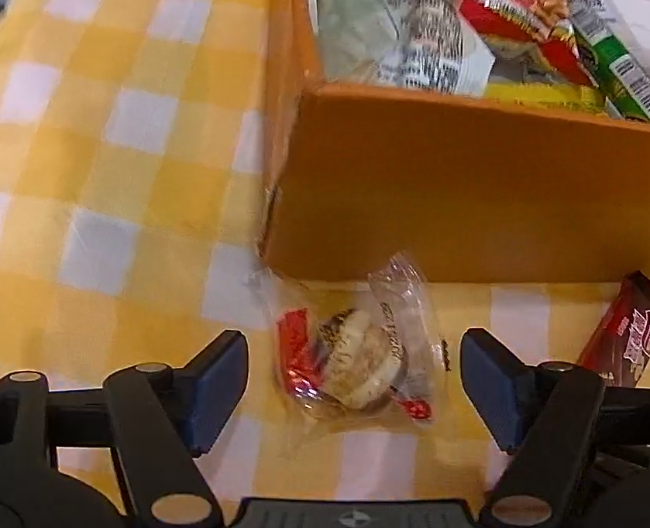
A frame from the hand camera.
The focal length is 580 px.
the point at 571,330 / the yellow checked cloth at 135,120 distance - 20.5 centimetres
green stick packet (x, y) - 621,67
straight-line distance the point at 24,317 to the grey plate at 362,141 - not found
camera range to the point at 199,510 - 6.4 centimetres
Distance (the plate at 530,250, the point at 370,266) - not in frame
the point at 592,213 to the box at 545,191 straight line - 2.7 centimetres
